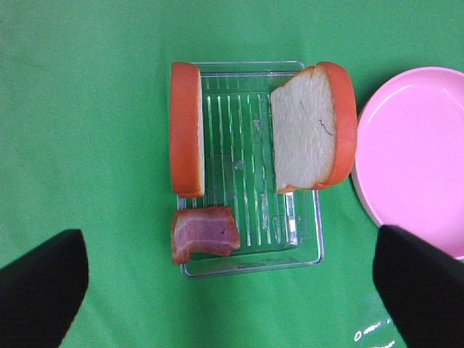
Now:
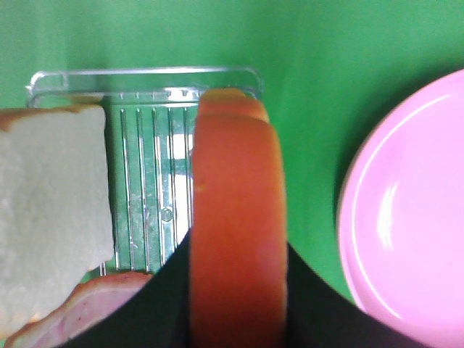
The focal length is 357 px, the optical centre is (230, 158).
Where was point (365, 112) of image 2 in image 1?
[356, 96]
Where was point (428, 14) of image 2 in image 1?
[384, 40]
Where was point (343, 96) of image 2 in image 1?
hidden
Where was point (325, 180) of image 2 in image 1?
hidden
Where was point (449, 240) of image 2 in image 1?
[415, 174]
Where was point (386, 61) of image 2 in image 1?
[364, 66]
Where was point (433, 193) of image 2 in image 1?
[402, 144]
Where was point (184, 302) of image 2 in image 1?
on the gripper
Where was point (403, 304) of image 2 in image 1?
[394, 217]
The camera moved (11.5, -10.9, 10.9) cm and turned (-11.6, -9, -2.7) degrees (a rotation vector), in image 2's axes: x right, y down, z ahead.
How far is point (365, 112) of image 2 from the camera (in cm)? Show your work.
Match in image 1: (356, 96)
Lens distortion: small
Corrected for the turn = (356, 96) rotated by (11.6, 9, 2.7) degrees = (439, 18)
Shift in y = 18 − 112 = -94 px
Pixels from centre = 18 − 158 = -140 px
Depth = (focal length × move down − pixels from centre × move ahead) / shift = (357 × (-10.9) − (-140) × 10.9) / (-94) = (-3891.3 − (-1526)) / (-94) = -2365.3 / (-94) = 25.2 cm
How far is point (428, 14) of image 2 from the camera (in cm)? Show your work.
Match in image 1: (384, 40)
Lens distortion: small
Corrected for the turn = (384, 40) rotated by (11.6, 9, 2.7) degrees = (485, -53)
Shift in y = -53 − 14 = -67 px
Pixels from centre = -53 − 158 = -211 px
Depth = (focal length × move down − pixels from centre × move ahead) / shift = (357 × (-10.9) − (-211) × 10.9) / (-67) = (-3891.3 − (-2299.9)) / (-67) = -1591.4 / (-67) = 23.8 cm
